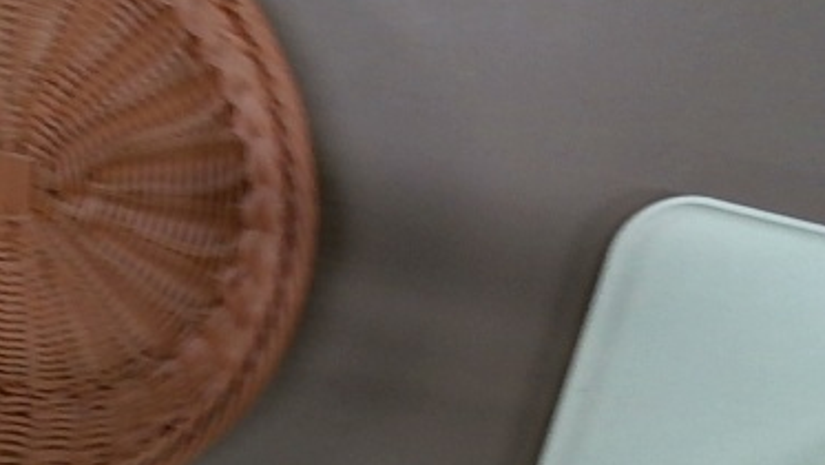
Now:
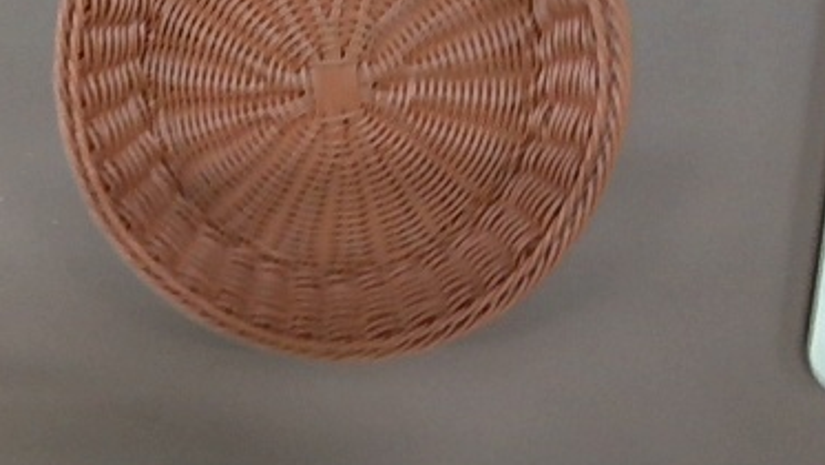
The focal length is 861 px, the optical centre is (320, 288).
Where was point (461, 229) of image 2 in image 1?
[128, 377]
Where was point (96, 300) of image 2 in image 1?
out of view
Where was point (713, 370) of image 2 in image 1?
out of view
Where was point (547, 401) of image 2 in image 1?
out of view
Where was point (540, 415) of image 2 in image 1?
out of view
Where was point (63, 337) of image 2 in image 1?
out of view
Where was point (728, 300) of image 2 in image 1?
out of view
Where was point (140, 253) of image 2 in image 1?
out of view
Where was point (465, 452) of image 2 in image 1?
out of view
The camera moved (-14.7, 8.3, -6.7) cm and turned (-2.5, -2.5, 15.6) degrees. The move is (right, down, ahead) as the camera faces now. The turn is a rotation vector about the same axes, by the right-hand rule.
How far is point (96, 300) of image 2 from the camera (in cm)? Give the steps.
Same point in image 1: out of view, so can't triangulate
Depth ≈ 54.6 cm
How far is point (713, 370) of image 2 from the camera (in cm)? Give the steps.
Same point in image 1: out of view, so can't triangulate
Depth ≈ 53.1 cm
